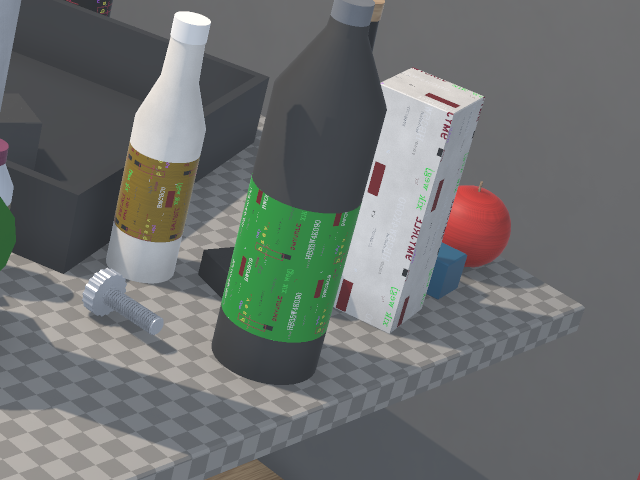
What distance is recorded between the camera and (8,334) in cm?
129.2

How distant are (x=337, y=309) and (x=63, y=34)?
514 mm

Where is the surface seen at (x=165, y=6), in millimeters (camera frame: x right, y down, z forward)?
(-216, -327, 2326)

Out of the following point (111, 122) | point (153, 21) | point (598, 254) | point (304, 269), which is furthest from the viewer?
point (153, 21)

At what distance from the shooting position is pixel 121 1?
238.4 centimetres

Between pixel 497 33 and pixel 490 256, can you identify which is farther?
pixel 497 33

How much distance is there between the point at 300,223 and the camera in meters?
1.255

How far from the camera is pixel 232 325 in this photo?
1.311 metres

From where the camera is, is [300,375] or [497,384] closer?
[300,375]

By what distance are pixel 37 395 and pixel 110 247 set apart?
227mm

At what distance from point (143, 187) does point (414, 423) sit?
2.853ft

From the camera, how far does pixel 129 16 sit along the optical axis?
237.9 cm

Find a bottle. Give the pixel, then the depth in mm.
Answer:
(302, 204), 1248 mm

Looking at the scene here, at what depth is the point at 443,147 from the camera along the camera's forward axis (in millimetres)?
1361

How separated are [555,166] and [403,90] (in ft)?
1.983

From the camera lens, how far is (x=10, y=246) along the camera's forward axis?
1.214m

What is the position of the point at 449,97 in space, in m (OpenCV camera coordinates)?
(0.108, -0.119, 1.381)

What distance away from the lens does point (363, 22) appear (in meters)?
1.218
